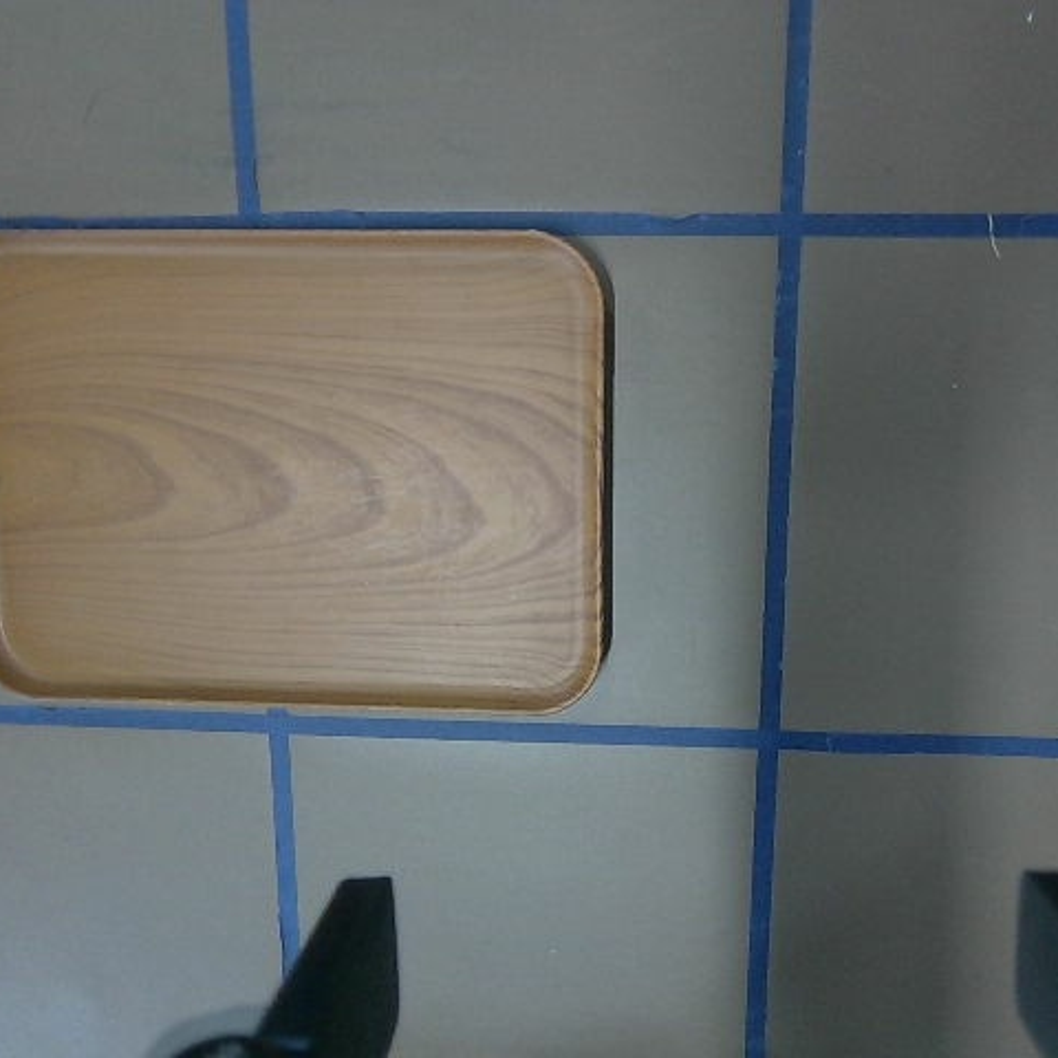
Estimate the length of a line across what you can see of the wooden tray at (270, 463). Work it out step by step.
Actual size ≈ 22.3 cm
Edge pixels: (270, 232), (270, 699)
Apparent size = 699 - 232 = 467 px
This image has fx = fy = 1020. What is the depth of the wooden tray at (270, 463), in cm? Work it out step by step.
Depth = focal length × actual size / apparent size = 1020 × 22.3 / 467 = 48.7 cm
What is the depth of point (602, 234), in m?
0.452
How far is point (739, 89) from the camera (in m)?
0.437
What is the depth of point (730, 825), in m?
0.504
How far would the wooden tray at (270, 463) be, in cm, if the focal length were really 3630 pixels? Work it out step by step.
Depth = focal length × actual size / apparent size = 3630 × 22.3 / 467 = 173.3 cm
